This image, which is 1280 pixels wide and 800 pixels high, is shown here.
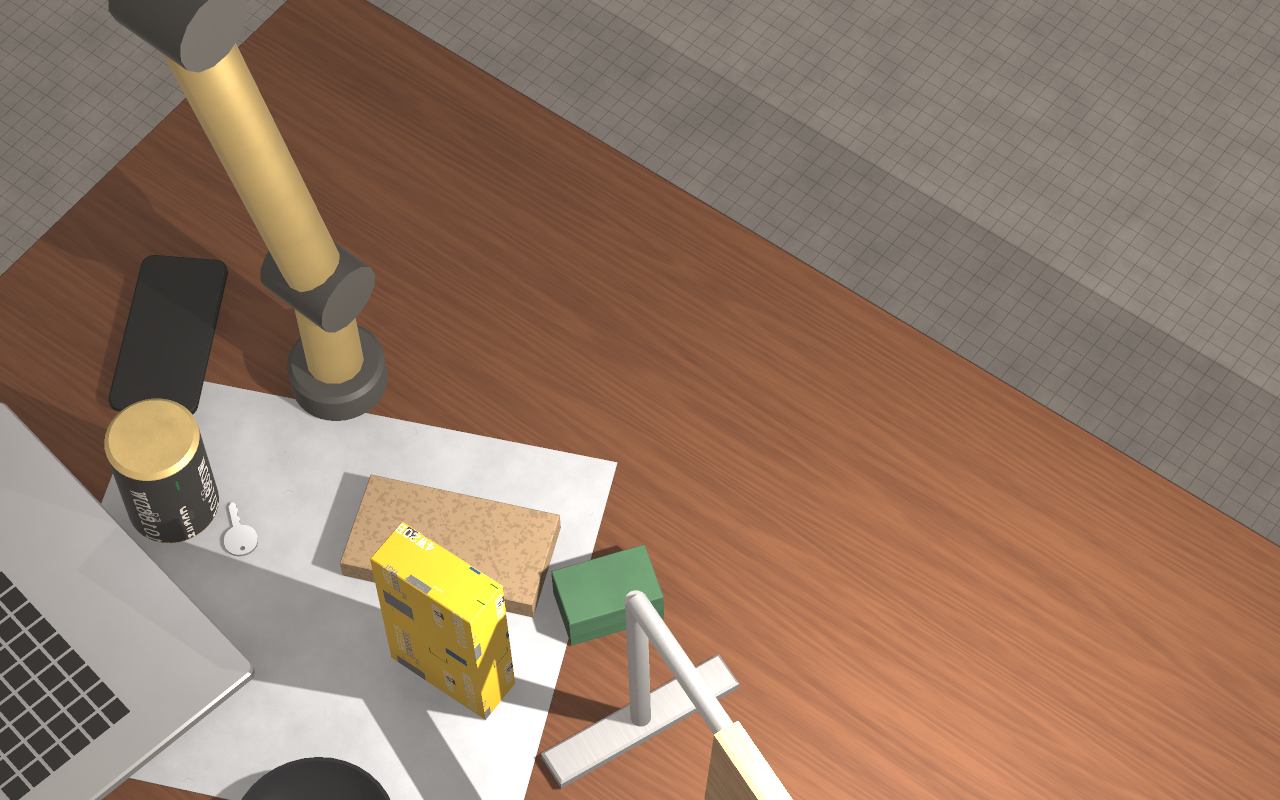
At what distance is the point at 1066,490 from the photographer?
2.207 m

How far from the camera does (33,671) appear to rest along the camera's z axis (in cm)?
212.4

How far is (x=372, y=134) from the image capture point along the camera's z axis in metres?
2.406

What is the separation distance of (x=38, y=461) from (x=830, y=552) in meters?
0.647

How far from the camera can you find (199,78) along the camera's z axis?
71.52 inches

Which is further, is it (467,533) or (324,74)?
(324,74)

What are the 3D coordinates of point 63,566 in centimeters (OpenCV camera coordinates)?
(-45.9, 13.2, 217.3)

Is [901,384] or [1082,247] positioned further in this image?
[1082,247]

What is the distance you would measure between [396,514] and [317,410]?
0.406 feet

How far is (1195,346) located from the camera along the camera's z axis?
10.277 ft

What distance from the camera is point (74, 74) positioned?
11.048 ft

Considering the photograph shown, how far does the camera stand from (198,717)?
210.6 centimetres

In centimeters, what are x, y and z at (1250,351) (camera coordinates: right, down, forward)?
(69.9, -5.6, 312.8)

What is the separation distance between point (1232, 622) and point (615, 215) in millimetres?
627

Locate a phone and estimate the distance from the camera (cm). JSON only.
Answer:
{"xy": [169, 331], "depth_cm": 229.1}

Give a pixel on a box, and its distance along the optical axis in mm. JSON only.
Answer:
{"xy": [444, 620], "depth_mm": 1997}

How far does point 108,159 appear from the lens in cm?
329.9

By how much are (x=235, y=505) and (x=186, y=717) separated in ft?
0.634

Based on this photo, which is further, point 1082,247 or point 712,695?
point 1082,247
